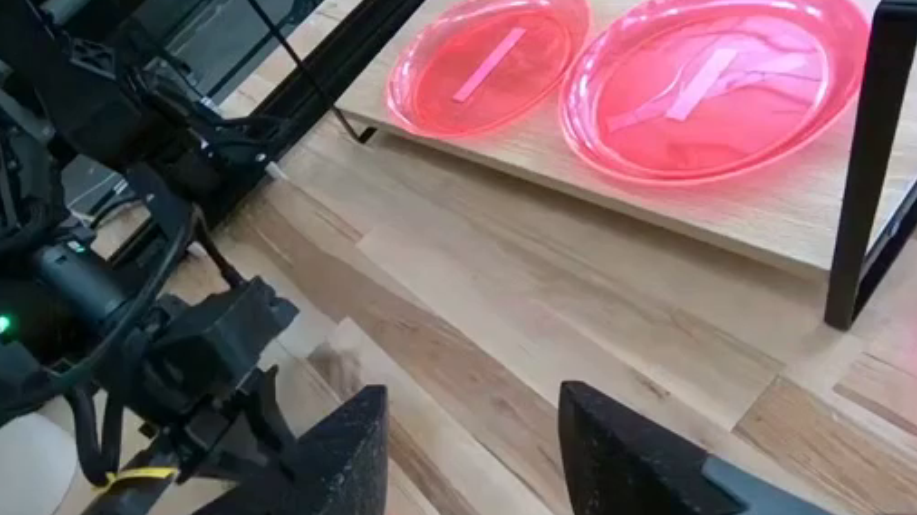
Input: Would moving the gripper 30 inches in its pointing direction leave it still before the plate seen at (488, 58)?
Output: no
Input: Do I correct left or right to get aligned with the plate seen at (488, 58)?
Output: right
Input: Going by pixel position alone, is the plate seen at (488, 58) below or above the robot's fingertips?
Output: above
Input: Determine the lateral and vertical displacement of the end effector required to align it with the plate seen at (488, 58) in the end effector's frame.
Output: 1.5 inches to the right; 2.9 inches up
